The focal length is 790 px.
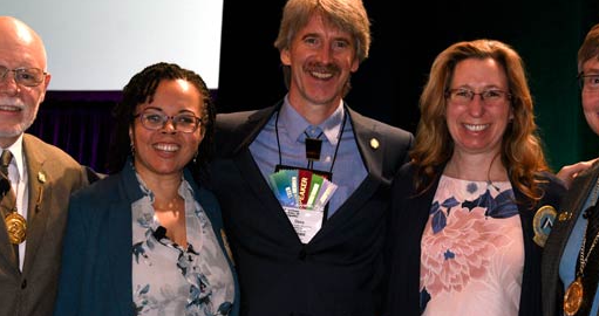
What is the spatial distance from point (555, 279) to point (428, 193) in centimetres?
50

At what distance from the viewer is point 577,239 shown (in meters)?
2.31

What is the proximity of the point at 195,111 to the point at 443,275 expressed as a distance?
940 millimetres

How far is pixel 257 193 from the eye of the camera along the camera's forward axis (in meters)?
2.68

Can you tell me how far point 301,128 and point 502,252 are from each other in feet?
2.79

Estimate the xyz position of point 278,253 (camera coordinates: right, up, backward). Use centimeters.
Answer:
(-7, -32, -261)

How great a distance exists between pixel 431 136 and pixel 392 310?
2.10 ft

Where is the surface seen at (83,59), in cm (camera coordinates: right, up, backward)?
(-153, 70, -568)

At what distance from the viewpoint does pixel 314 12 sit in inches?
117

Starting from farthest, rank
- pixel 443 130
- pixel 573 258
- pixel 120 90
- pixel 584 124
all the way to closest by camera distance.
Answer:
pixel 120 90 > pixel 584 124 > pixel 443 130 > pixel 573 258

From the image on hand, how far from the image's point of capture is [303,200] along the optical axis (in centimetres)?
268

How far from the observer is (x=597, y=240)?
86.4 inches

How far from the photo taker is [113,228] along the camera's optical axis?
2.35 metres

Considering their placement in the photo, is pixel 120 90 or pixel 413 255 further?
pixel 120 90

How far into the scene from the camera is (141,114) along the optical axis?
2.51 metres

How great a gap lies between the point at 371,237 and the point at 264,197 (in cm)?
40

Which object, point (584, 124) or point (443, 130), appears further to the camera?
point (584, 124)

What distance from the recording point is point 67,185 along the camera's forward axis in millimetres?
2511

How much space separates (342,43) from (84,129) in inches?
153

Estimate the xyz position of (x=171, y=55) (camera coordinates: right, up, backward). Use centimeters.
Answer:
(-84, 67, -524)

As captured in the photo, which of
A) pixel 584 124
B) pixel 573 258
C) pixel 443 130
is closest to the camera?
pixel 573 258

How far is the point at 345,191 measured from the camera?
9.03 feet

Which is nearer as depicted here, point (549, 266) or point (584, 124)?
point (549, 266)
